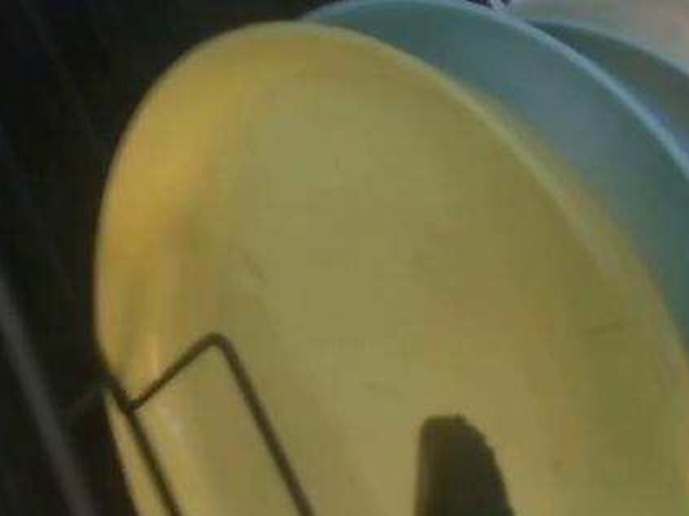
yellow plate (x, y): column 329, row 305
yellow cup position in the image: Not visible.
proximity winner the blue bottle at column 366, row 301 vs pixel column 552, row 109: No blue bottle in this image.
